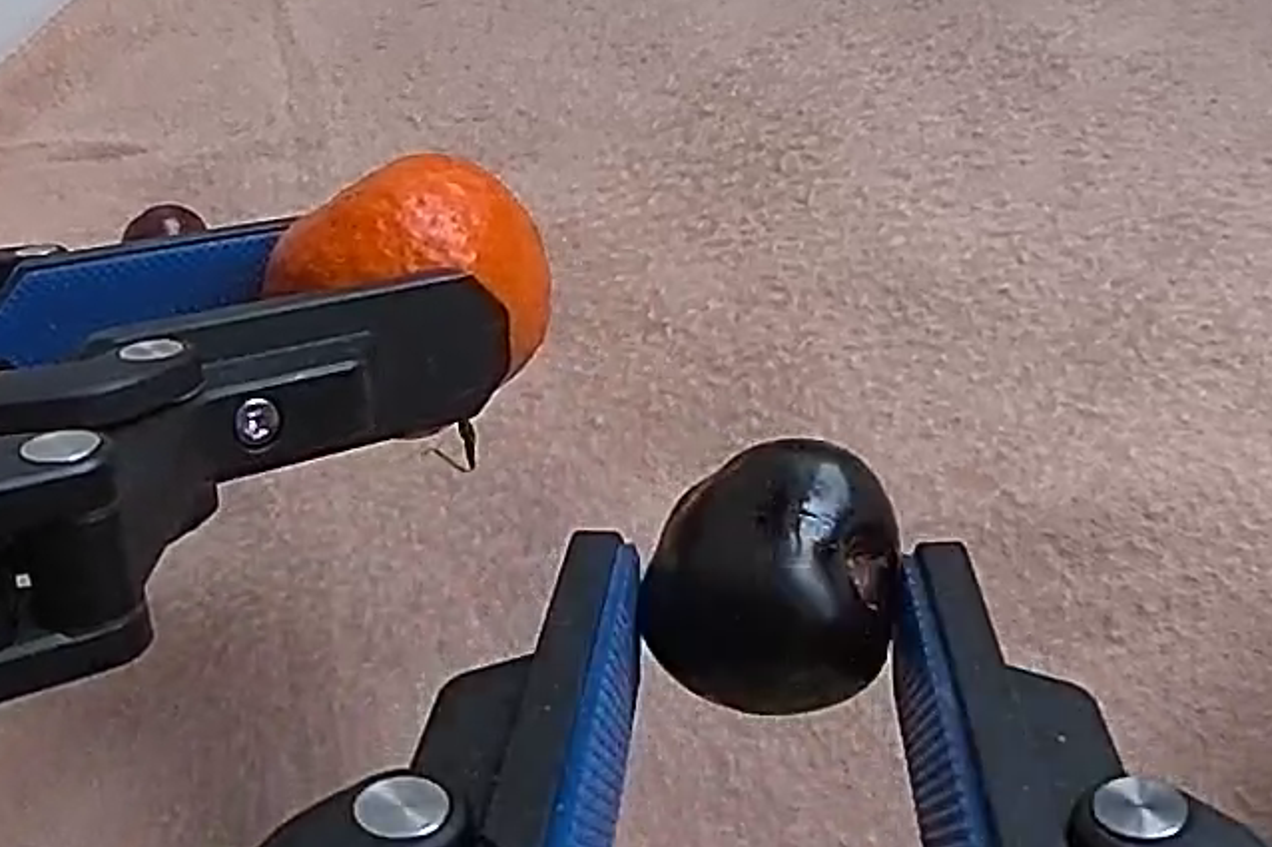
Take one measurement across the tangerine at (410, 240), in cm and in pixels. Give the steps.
True size ≈ 3.3 cm
Edges: (313, 209), (550, 285)
Apparent size = √((550 − 313)² + (285 − 209)²) = 249 px
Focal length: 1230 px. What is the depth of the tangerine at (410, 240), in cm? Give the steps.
Depth = focal length × true size ÷ apparent size = 1230 × 3.3 ÷ 249 = 16.3 cm
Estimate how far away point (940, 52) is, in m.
0.263
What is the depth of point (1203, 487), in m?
0.182
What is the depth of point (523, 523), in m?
0.202
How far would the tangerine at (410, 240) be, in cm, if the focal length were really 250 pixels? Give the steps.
Depth = focal length × true size ÷ apparent size = 250 × 3.3 ÷ 249 = 3.3 cm
